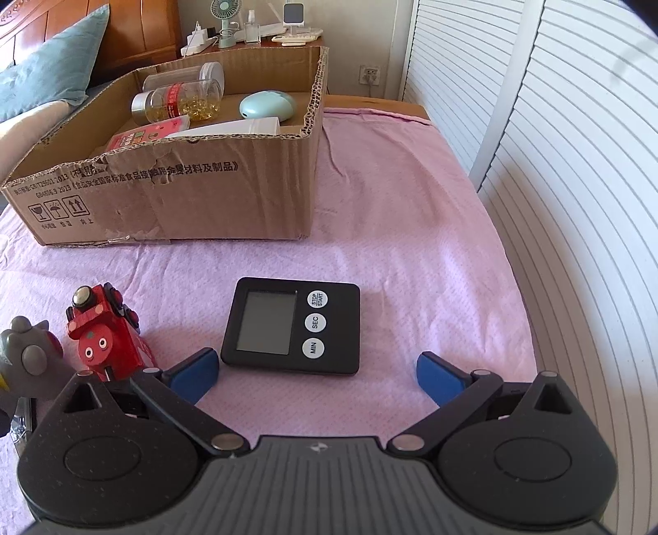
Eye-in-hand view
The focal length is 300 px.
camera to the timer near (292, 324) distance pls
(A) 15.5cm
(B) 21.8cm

(A)

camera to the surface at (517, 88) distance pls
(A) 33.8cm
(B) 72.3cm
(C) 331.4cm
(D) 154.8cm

(A)

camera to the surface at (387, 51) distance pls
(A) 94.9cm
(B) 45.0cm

(A)

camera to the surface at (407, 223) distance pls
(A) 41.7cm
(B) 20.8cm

(B)

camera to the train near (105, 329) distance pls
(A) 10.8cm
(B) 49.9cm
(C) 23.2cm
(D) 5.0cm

(A)

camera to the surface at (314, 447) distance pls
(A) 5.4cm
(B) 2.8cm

(A)

